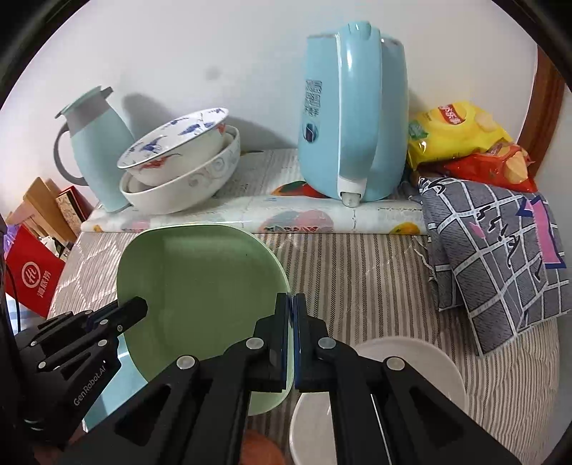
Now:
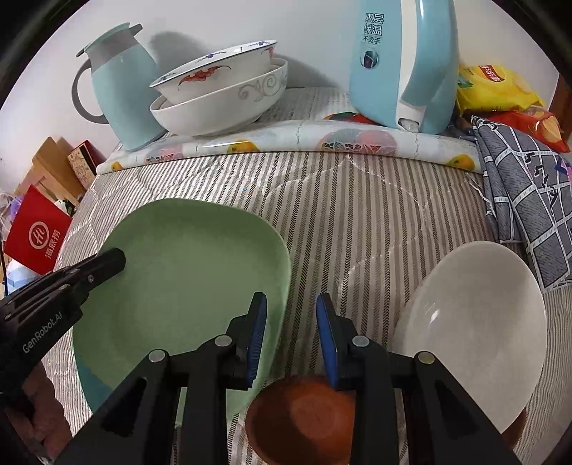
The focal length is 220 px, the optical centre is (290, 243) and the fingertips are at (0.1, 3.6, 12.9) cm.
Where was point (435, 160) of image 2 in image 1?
[376, 231]
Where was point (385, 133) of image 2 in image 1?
[322, 213]
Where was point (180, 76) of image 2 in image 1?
[139, 164]
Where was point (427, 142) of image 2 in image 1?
[366, 217]
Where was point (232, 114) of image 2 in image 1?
[186, 198]
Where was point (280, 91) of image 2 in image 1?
[231, 169]
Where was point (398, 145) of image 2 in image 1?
[334, 223]
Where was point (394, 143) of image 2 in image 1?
[331, 222]
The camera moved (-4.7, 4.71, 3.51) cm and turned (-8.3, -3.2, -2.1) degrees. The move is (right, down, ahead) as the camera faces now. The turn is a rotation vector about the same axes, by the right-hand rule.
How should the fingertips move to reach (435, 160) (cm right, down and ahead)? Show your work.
Same point in image 1: (376, 231)
Lens distortion: too large to triangulate
Depth ~ 18.6 cm
Right of the camera ~ 15.5 cm
Down from the camera ~ -8.9 cm
From the fingertips = (right, down, depth) - fingertips = (15.5, -8.9, 18.6) - (0.1, 3.6, 12.9) = (15.4, -12.5, 5.7) cm
If I closed now, would that point be between the fingertips? no
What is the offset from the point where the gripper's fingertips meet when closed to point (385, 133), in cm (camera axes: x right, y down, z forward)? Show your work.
Same point in image 1: (322, 213)
Lens distortion: too large to triangulate
Depth ~ 18.6 cm
Right of the camera ~ 9.5 cm
Down from the camera ~ -11.1 cm
From the fingertips = (right, down, depth) - fingertips = (9.5, -11.1, 18.6) - (0.1, 3.6, 12.9) = (9.4, -14.7, 5.7) cm
If I closed now, would that point be between the fingertips? no
